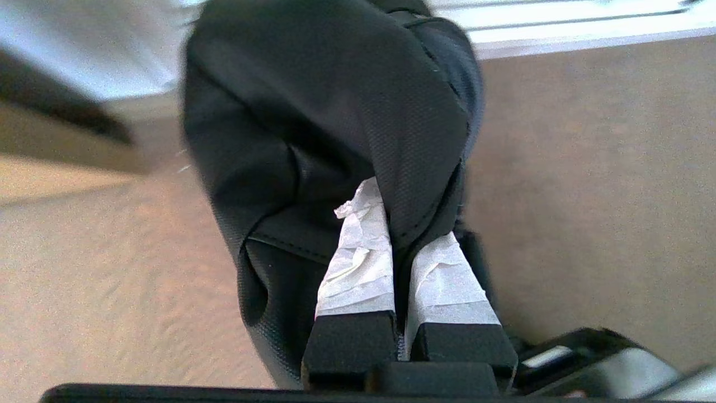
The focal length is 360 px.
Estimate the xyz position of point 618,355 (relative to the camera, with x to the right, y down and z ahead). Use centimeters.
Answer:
(37.2, 21.1, 51.2)

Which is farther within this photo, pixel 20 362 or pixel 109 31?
pixel 20 362

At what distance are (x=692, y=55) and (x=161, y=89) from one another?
1098mm

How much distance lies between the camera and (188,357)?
573 mm

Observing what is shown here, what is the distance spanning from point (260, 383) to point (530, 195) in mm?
637

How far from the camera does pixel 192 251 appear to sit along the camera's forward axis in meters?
0.580

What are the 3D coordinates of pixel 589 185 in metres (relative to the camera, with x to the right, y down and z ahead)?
(0.517, -0.049, 0.804)

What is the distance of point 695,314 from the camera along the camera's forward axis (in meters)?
0.824

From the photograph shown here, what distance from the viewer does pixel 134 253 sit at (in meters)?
0.556

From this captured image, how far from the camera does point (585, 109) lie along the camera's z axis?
81.4 cm

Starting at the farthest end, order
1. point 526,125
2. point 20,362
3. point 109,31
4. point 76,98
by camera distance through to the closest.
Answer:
1. point 526,125
2. point 20,362
3. point 76,98
4. point 109,31

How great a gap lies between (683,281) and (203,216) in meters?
1.043

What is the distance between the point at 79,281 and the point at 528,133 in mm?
856

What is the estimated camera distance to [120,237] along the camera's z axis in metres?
0.551

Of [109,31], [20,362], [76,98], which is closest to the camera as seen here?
[109,31]

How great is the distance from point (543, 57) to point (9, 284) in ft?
3.333

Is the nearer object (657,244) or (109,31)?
(109,31)

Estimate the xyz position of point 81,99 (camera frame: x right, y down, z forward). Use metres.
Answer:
(-0.306, -0.119, 0.395)

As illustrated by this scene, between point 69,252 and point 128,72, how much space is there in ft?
1.066

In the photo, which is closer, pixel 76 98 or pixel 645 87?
pixel 76 98

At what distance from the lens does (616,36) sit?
2.396 ft

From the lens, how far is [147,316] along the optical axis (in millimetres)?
559

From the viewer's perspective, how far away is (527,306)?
746 millimetres
